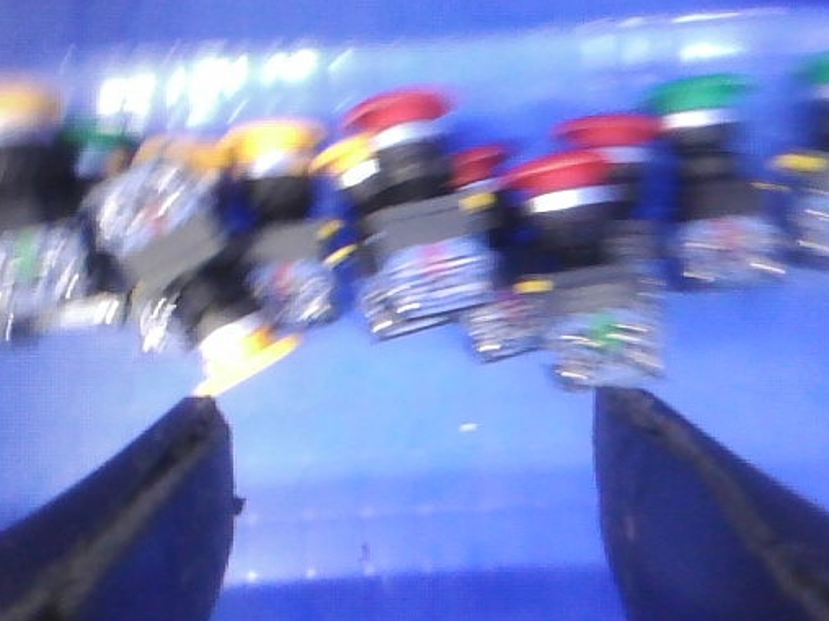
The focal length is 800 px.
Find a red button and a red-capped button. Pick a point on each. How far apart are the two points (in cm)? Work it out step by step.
Red button: at (567, 168), depth ≈ 26.3 cm
Red-capped button: at (400, 106), depth ≈ 26.4 cm
Gap in the image plane ≈ 5.8 cm
Depth gap = 26.4 - 26.3 = 0.1 cm
Total distance = √(gap in the image plane² + depth gap²) = √(5.8² + 0.1²) = 5.8 cm
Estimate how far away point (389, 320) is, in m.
0.28
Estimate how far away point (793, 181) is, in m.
0.29
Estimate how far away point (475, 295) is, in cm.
25.8
